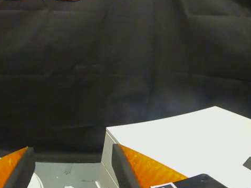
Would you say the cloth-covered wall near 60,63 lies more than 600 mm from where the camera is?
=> Yes
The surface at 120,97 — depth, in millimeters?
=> 1173 mm
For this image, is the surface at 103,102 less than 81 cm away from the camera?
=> No
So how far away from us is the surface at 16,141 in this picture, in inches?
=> 39.7 in
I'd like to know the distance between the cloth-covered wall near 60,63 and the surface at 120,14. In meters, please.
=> 0.507 m
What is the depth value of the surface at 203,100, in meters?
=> 1.081 m
